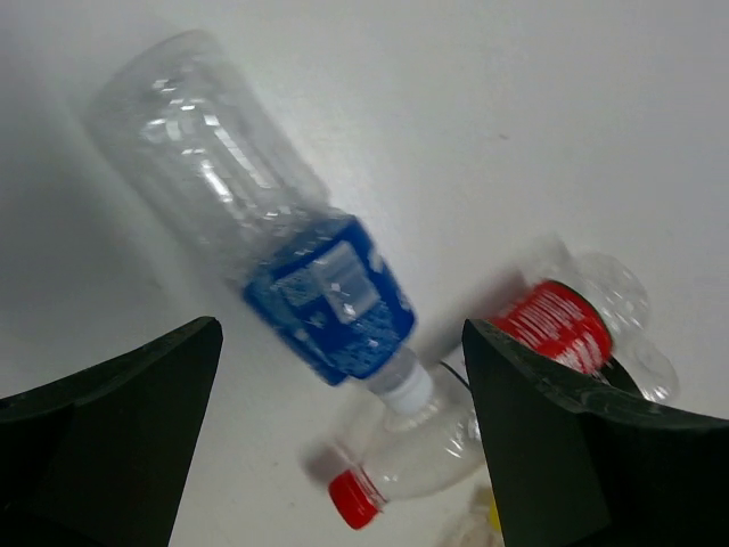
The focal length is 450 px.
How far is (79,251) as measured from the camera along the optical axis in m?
0.216

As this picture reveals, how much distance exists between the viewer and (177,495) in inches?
4.62

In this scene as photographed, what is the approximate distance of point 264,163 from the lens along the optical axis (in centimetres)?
23.4

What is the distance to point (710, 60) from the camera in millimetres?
316

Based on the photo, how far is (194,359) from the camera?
0.129m

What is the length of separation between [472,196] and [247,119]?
0.141m

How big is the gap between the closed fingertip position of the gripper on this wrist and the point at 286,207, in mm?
114

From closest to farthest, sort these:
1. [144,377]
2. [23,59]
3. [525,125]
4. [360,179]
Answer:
[144,377] < [23,59] < [360,179] < [525,125]

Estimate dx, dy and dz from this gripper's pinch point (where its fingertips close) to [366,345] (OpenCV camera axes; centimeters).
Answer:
(1.0, 1.4, 5.6)

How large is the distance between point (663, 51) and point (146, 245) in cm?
35.3

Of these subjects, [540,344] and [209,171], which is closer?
[209,171]

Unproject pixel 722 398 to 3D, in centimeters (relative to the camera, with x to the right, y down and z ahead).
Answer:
(34.6, 11.4, 41.8)

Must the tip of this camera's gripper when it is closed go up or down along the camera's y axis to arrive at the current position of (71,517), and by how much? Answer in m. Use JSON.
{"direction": "down", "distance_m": 0.025}

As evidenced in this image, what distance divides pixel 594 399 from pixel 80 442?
91 millimetres

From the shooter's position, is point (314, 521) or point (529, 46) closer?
point (529, 46)

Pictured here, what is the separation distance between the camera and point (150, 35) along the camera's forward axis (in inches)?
8.06

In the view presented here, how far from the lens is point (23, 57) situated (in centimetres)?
19.1

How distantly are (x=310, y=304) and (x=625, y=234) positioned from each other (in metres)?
0.262

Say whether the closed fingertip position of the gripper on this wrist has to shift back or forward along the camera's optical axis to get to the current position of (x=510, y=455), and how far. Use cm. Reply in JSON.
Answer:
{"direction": "back", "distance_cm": 4.4}

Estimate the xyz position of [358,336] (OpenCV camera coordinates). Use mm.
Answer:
(1, 27, 203)

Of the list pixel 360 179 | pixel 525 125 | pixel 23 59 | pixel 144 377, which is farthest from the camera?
pixel 525 125

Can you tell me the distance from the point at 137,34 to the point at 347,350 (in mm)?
174

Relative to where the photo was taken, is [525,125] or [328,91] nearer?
[328,91]

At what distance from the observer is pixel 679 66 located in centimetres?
30.9

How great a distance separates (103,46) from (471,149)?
7.85 inches

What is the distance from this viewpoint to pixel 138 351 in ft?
0.359

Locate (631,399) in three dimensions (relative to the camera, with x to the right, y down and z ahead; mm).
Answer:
(51, 22, 82)
